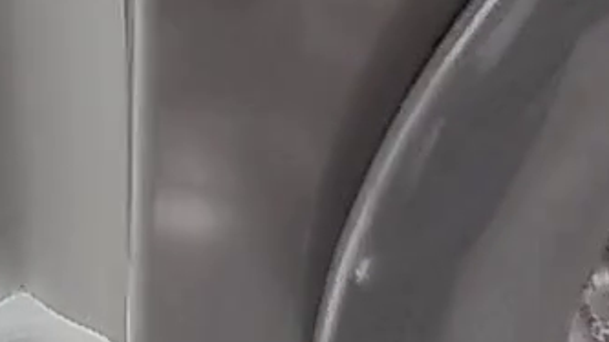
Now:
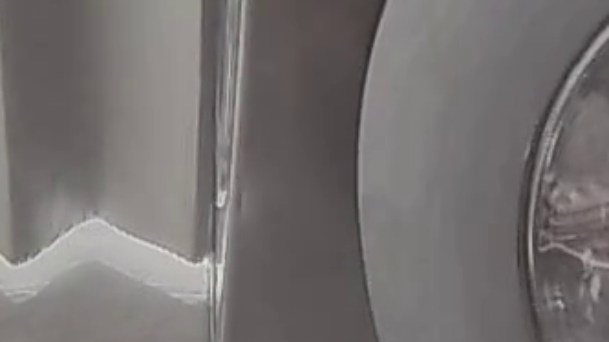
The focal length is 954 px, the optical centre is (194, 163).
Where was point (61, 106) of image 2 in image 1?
out of view
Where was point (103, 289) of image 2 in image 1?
out of view
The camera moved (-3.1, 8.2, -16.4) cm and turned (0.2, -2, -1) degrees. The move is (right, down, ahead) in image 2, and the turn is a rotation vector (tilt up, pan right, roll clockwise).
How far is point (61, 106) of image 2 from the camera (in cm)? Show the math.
Match in image 1: out of view, so can't triangulate
Estimated depth ≈ 109.6 cm
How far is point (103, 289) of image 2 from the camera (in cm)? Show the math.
Match in image 1: out of view, so can't triangulate
Estimated depth ≈ 113.6 cm
